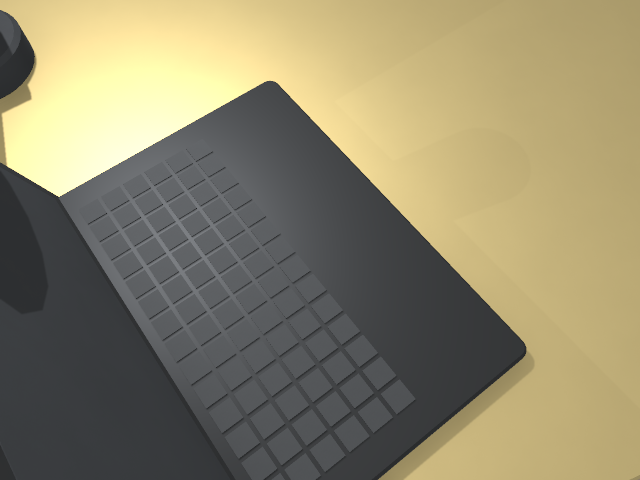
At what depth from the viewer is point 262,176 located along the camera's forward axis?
0.454 metres

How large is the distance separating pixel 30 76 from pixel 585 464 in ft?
1.781

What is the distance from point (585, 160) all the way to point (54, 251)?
1.327 ft

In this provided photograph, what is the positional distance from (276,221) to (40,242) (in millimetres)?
161

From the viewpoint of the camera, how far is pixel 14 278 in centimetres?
29.0

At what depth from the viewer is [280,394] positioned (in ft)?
1.227

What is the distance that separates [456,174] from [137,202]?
0.253 m

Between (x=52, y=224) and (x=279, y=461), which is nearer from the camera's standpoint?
(x=279, y=461)

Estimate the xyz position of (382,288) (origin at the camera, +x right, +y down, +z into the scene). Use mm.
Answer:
(44, 34, 408)

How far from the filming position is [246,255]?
1.380ft

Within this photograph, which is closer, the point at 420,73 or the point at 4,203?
the point at 4,203

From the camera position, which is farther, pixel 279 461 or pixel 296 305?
pixel 296 305

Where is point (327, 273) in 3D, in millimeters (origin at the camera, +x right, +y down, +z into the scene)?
(5, 24, 414)

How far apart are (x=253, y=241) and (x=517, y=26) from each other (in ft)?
1.088

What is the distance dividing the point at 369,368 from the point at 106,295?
0.181m

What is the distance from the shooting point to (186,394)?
37.5cm

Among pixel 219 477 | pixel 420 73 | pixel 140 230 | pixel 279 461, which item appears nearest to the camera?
pixel 219 477

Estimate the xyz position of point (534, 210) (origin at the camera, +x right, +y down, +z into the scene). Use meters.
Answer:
(0.167, -0.023, 0.449)

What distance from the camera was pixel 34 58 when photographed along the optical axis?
52.9 centimetres

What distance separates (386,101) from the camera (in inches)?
19.82

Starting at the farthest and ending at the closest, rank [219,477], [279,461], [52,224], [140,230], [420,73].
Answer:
1. [420,73]
2. [140,230]
3. [52,224]
4. [279,461]
5. [219,477]

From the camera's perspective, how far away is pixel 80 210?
0.441 m

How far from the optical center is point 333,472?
1.153 feet
